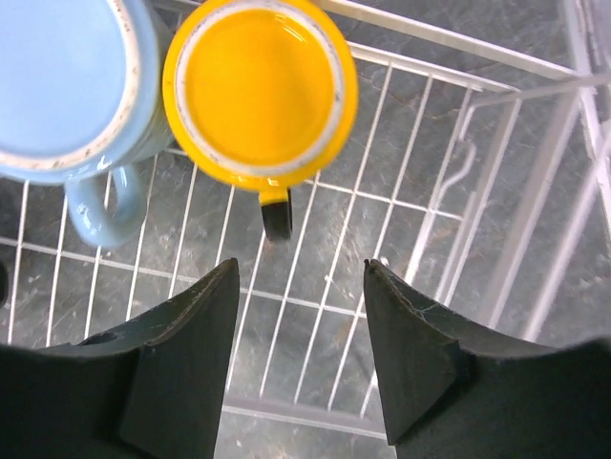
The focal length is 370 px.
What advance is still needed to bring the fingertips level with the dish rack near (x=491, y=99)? about 17.5 cm
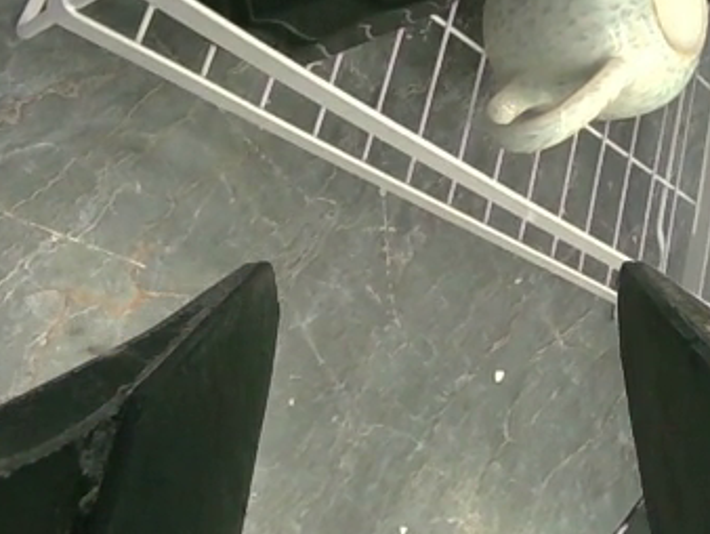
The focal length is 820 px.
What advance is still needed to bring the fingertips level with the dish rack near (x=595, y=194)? about 24.7 cm
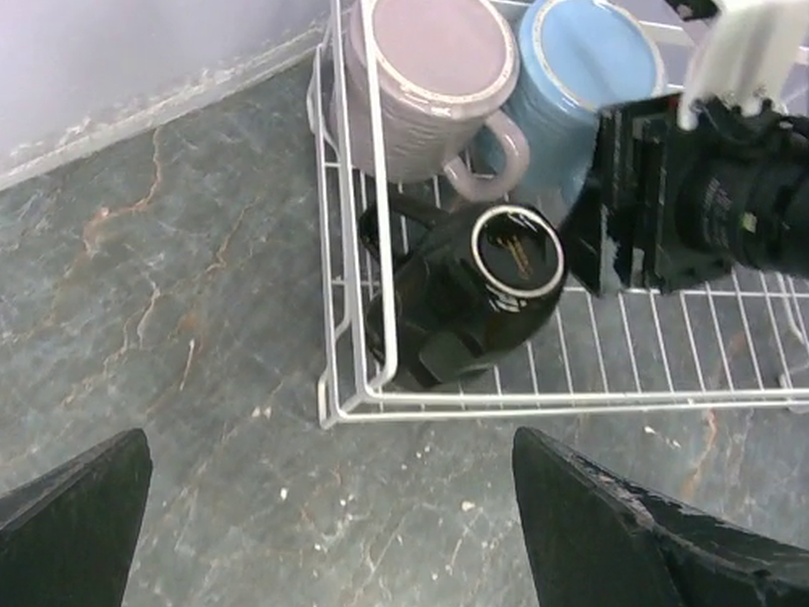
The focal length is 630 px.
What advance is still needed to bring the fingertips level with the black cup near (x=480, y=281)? about 12.9 cm
